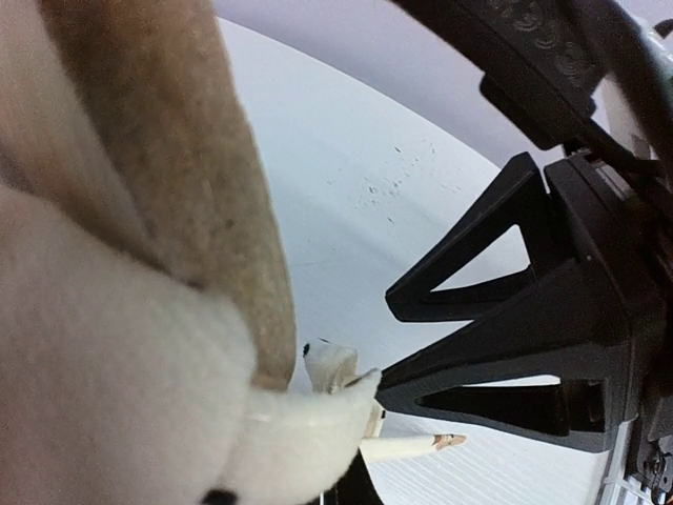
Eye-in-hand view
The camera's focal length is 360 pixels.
From the viewpoint of this photo, point x=481, y=457 is 18.4cm away.
The distance from the camera to point x=350, y=249 is 25.8cm.
Between point x=433, y=158 and point x=285, y=47, the one more in the foreground is point x=433, y=158.
Along the camera's viewing axis, point x=360, y=340 is 21.8cm out.
